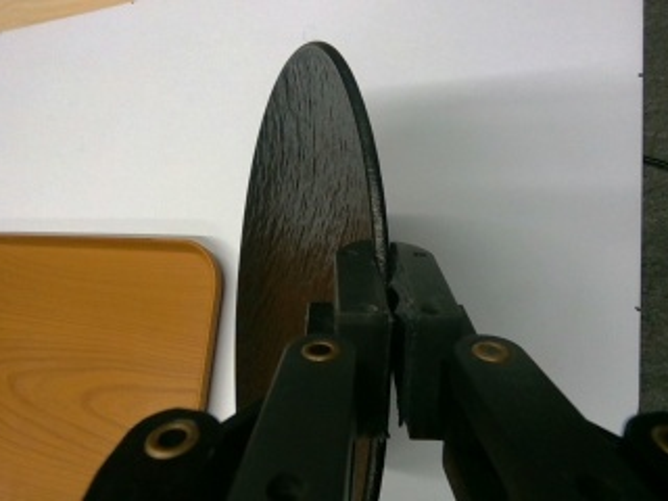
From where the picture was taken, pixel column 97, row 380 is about 0.341 metres away.
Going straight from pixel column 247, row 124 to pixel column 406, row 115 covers 0.121 metres.
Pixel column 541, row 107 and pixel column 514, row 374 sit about 0.235 metres from each other.
